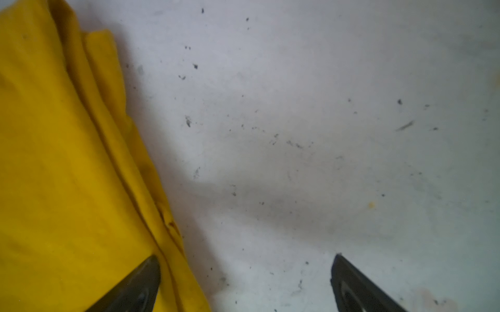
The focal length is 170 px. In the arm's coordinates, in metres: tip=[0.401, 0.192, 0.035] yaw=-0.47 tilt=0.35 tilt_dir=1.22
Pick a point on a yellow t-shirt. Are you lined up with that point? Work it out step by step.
Yellow t-shirt: at (86, 215)
Spot straight below the gripper: (244, 240)
Error right in the picture ≈ -0.085 m
Error up in the picture ≈ 0.024 m
Picture right, in the arm's axes = (cos(yaw), sin(yaw)) = (cos(-0.47), sin(-0.47)) = (0.892, -0.453)
Picture up, in the arm's axes = (-sin(yaw), cos(yaw)) = (0.453, 0.892)
Move = error right × picture right + error up × picture up = -0.085 × (0.892, -0.453) + 0.024 × (0.453, 0.892) = (-0.065, 0.060) m
Goal = tip + move = (0.401, 0.192) + (-0.065, 0.060) = (0.336, 0.252) m
Distance to move = √((-0.065)² + 0.060²) = 0.088 m
Lined up (within 0.02 m)? 0.088 ≥ 0.02, so no
